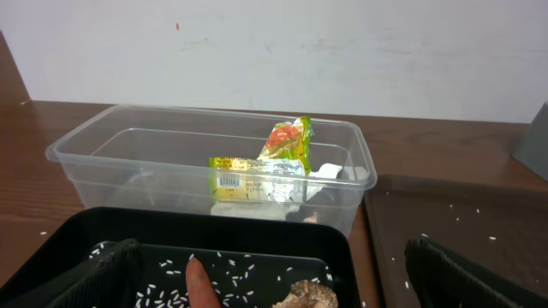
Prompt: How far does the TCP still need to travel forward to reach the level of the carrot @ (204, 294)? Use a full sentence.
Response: In the gripper's forward direction, the gap from the tips to the carrot @ (204, 294) measures 8.4 centimeters.

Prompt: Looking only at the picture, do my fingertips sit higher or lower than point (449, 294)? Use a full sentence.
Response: The fingertips are higher in the picture.

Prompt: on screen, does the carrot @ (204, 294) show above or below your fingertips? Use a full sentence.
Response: The carrot @ (204, 294) appears below the fingertips in the shot.

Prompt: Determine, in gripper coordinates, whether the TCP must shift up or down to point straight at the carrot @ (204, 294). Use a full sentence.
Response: In the tool frame, pointing straight at the carrot @ (204, 294) requires the gripper to move down.

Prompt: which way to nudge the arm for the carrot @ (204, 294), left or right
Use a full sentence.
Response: To center on the carrot @ (204, 294), the arm must translate left.

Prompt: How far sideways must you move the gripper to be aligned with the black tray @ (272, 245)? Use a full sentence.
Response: The left/right displacement of the black tray @ (272, 245) relative to the tool tip is 0.5 centimeters left.

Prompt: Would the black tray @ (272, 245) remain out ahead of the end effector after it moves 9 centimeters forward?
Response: yes

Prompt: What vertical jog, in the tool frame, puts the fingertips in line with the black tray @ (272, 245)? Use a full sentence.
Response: For the arm to point straight at the black tray @ (272, 245), its up/down shift in the tool frame is 13.6 centimeters down.

